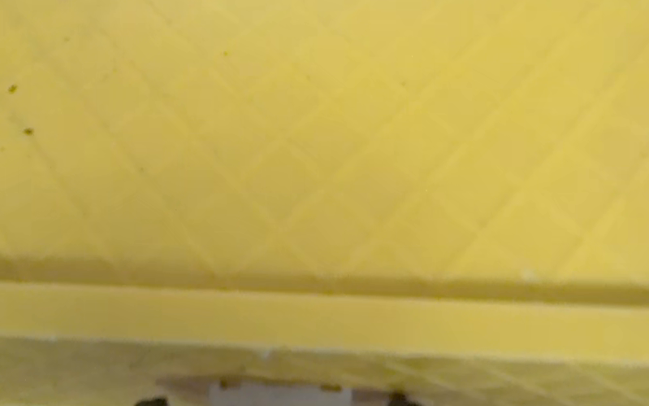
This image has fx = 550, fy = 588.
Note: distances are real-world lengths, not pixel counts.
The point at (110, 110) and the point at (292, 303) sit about 4.2 cm from each other.
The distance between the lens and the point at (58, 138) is 8.3 cm.
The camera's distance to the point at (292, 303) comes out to 7.1 cm.
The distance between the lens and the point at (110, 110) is 8.5 cm.
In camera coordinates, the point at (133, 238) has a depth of 7.7 cm.
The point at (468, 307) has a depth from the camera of 7.2 cm.
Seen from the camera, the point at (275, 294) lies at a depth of 7.2 cm.
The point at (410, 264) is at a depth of 7.7 cm.
